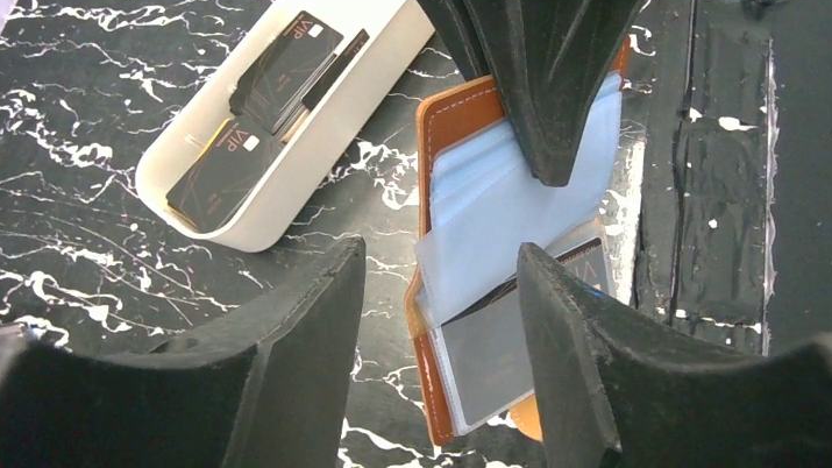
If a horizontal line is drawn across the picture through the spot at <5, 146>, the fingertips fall below it.
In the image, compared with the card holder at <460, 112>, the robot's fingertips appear lower.
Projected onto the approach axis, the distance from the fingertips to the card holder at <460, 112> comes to 2.9 cm.
